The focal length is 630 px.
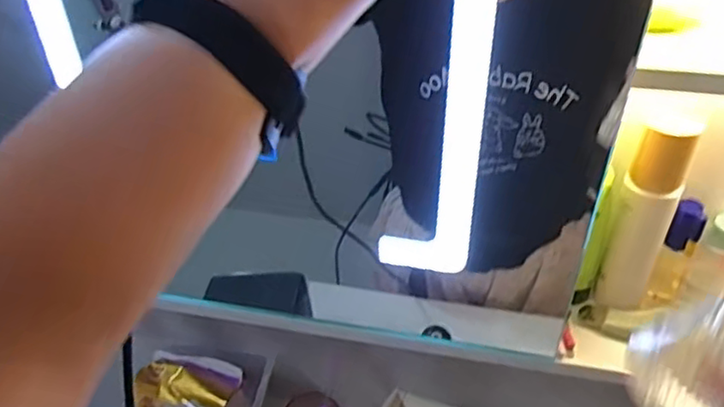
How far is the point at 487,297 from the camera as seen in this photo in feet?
3.27

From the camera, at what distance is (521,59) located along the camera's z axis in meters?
0.77

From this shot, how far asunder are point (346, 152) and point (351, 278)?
0.931ft

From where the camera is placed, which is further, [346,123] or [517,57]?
[346,123]

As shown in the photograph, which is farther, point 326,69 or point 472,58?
point 326,69

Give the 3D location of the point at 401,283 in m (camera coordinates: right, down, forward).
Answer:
(0.068, 0.137, 1.076)

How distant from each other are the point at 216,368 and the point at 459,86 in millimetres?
511

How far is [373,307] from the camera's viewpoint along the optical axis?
3.409 feet

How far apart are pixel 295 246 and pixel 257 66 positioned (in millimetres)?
930

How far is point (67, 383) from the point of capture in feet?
0.69

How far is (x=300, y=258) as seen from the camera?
117.4 centimetres

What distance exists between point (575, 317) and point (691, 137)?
17.9cm

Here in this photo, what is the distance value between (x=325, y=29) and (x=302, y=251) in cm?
92.6

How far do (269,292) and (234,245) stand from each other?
13.7cm

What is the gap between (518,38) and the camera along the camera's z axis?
75.7 centimetres

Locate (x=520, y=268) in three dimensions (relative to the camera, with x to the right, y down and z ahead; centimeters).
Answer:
(23.7, 9.7, 93.4)

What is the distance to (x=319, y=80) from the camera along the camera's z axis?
3.210ft

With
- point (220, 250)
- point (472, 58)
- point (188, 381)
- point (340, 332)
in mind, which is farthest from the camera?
point (220, 250)

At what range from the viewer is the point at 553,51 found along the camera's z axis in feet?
2.50

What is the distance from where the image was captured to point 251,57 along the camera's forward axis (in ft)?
0.80

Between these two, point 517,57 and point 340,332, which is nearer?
point 340,332

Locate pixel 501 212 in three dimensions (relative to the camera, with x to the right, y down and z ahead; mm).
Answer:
(198, 13, 887)

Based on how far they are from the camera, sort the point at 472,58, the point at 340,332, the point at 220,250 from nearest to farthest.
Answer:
the point at 472,58 < the point at 340,332 < the point at 220,250
